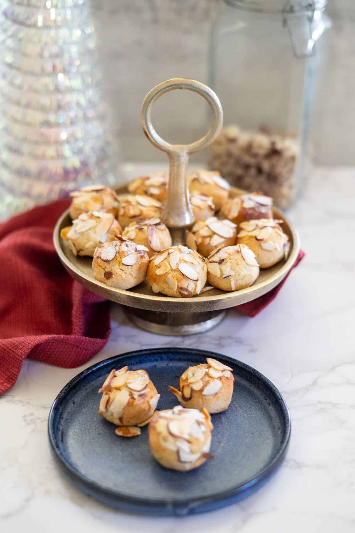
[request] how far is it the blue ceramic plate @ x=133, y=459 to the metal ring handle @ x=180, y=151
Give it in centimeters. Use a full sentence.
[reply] The distance from the blue ceramic plate @ x=133, y=459 to the metal ring handle @ x=180, y=151 is 25 centimeters.
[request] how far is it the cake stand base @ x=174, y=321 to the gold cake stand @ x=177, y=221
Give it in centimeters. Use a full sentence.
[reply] The distance from the cake stand base @ x=174, y=321 to the gold cake stand @ x=177, y=221 is 9 centimeters.
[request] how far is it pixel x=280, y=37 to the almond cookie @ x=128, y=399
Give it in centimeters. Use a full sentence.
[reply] The distance from pixel x=280, y=37 to the almond cookie @ x=128, y=399 is 47 centimeters.
